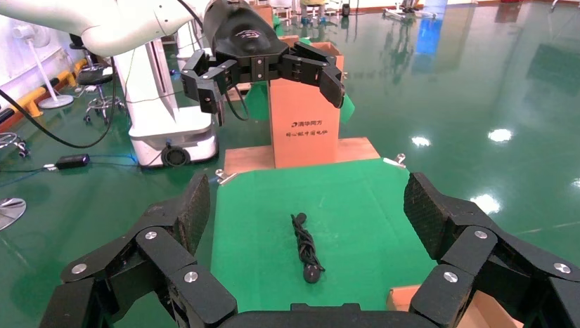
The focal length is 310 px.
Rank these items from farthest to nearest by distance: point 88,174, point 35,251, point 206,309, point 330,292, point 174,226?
point 88,174
point 35,251
point 330,292
point 174,226
point 206,309

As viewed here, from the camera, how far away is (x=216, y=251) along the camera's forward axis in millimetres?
721

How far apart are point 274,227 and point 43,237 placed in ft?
2.312

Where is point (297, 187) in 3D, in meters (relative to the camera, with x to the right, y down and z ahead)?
(0.023, 0.072, 0.918)

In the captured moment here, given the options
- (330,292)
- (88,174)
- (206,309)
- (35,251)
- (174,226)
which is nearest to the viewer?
(206,309)

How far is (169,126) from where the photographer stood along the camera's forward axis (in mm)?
1079

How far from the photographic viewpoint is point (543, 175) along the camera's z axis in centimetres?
98.9

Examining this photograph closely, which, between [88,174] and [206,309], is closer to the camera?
[206,309]

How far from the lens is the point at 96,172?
1186mm

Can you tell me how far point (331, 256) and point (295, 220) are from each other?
142mm

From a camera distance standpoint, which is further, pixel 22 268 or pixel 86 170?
pixel 86 170

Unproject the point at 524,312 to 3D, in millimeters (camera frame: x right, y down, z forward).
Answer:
(72, 45, 92)

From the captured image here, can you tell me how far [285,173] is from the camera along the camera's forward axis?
0.981 m

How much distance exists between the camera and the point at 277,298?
61.6 centimetres

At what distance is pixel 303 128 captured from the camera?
3.159 ft

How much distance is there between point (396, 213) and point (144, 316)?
2.111 feet

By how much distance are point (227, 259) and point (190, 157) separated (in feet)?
1.841

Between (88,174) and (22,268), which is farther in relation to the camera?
(88,174)

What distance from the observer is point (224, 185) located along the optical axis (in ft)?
3.086

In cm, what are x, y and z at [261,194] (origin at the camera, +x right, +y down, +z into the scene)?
(-8.2, 8.9, 89.9)

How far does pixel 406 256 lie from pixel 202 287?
70.1cm

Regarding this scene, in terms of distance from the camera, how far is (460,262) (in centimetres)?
8.5
